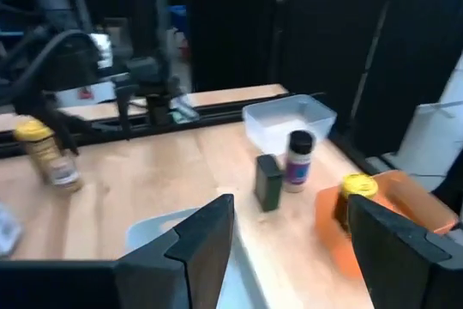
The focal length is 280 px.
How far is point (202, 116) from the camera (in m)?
0.683
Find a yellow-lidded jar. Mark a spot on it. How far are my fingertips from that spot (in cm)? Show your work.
Where the fingertips would meet: pixel (290, 202), depth ≈ 10.9 cm
Yellow-lidded jar: pixel (53, 164), depth ≈ 44.6 cm
Ahead = object depth - fingertip depth = 44.6 - 10.9 = 33.7 cm
Right of the fingertips ≈ -35.2 cm
Down from the fingertips ≈ -0.4 cm
Straight-line distance = sqrt(ahead^2 + right^2 + down^2) = sqrt(33.7^2 + (-35.2)^2 + (-0.4)^2) = 48.7 cm
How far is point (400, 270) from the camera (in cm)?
7.0
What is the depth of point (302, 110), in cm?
71.8
